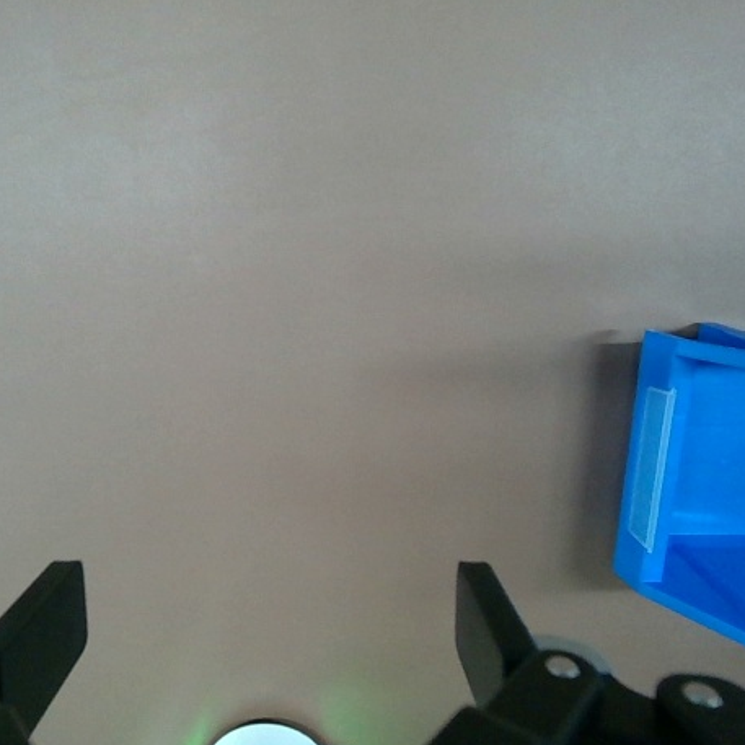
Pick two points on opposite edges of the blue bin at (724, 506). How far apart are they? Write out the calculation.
Real size: about 26.4 cm
Edge pixels: (721, 326), (721, 631)
Size in pixels = 631 - 326 = 305 px
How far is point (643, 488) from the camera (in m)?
0.576
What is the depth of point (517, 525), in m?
0.636
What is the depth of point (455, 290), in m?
0.581
